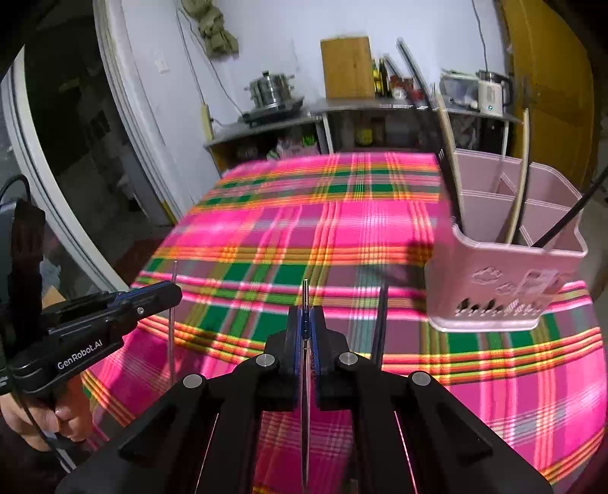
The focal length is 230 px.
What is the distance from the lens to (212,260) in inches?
13.62

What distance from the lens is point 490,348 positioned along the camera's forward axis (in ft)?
0.523

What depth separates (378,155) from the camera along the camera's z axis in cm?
50.6

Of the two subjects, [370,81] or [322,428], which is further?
[370,81]

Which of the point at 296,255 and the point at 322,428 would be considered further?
the point at 296,255

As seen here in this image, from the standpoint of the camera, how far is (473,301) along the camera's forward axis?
0.523 ft

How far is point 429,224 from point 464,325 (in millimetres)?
164

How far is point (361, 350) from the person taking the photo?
202 millimetres

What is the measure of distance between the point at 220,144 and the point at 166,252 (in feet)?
3.903

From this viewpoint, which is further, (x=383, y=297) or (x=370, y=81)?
(x=370, y=81)

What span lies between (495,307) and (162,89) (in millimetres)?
1493

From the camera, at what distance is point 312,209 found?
0.382 meters

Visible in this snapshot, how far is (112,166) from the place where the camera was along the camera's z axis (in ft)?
6.631

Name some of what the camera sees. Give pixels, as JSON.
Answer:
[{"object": "pink divided utensil holder", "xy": [505, 274]}, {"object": "white kettle", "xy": [492, 95]}]

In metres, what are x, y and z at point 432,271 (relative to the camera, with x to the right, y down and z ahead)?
(0.142, 0.017, 0.229)

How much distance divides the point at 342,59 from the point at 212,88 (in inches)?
33.60

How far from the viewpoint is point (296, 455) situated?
0.141 meters

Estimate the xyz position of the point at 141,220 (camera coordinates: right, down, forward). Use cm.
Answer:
(-188.9, -41.3, 224.2)
